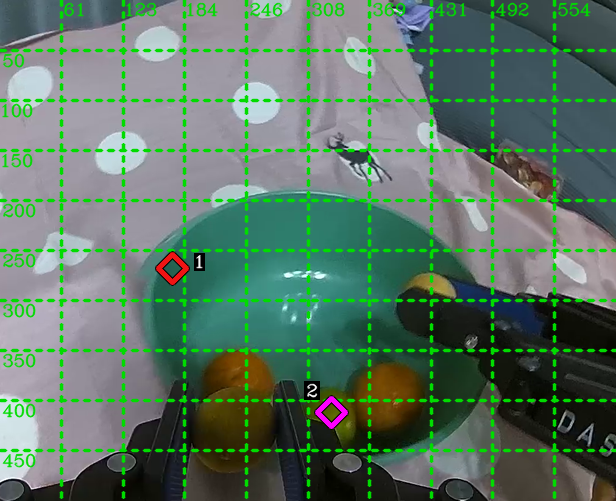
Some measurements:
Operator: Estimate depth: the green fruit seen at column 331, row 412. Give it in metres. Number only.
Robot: 0.196
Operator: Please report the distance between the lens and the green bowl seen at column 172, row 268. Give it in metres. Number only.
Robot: 0.221
